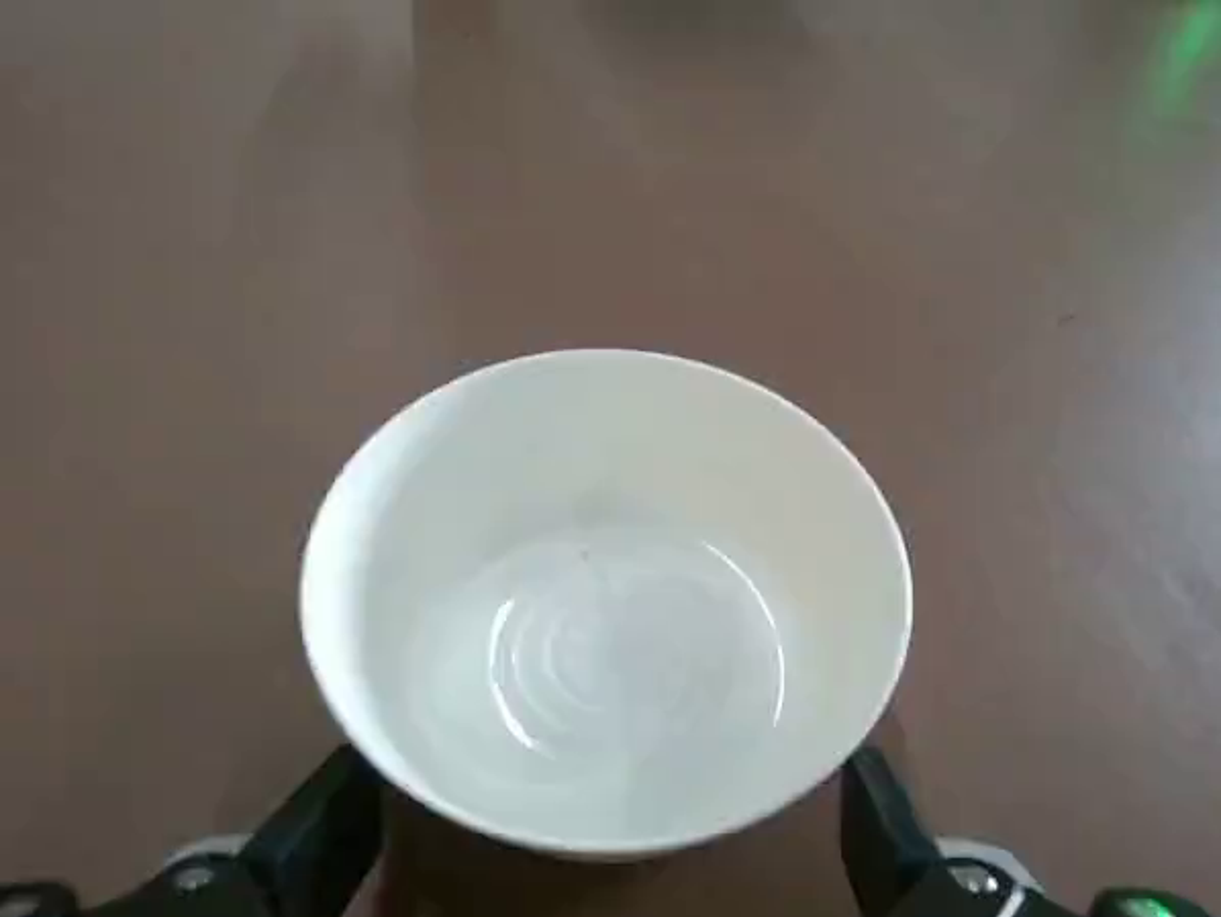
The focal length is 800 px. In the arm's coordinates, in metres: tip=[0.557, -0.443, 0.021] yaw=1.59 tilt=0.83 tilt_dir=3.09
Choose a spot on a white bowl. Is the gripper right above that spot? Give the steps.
White bowl: pixel (605, 587)
Going straight down, the gripper lands at: (614, 769)
Offset right in the image ≈ -0.004 m
Offset up in the image ≈ 0.040 m
Image right, in the arm's axes = (cos(yaw), sin(yaw)) = (cos(1.59), sin(1.59)) = (-0.019, 1.000)
Image up, in the arm's axes = (-sin(yaw), cos(yaw)) = (-1.000, -0.019)
Move = offset right × image right + offset up × image up = -0.004 × (-0.019, 1.000) + 0.040 × (-1.000, -0.019) = (-0.040, -0.005) m
Target = tip + move = (0.557, -0.443) + (-0.040, -0.005) = (0.517, -0.448) m
Distance to move = √((-0.040)² + (-0.005)²) = 0.040 m
Lined up (within 0.02 m)? 0.040 ≥ 0.02, so no
